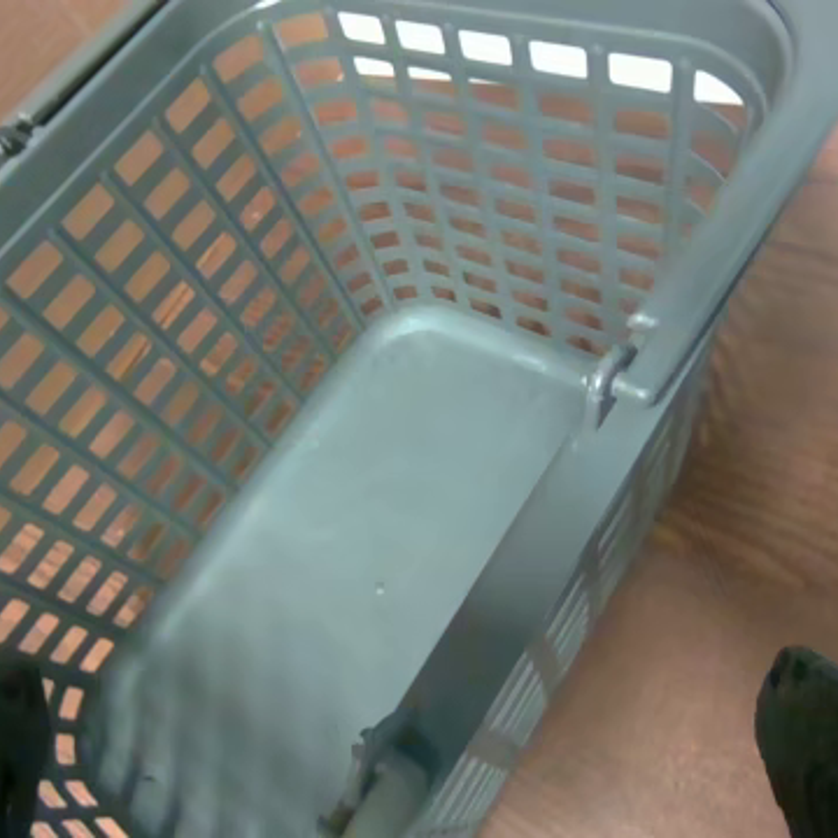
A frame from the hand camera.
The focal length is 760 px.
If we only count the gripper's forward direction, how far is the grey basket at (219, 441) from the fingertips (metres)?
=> 0.344 m
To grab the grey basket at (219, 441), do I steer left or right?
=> left
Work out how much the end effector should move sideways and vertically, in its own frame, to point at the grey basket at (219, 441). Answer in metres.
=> 0.111 m left / 0.145 m down
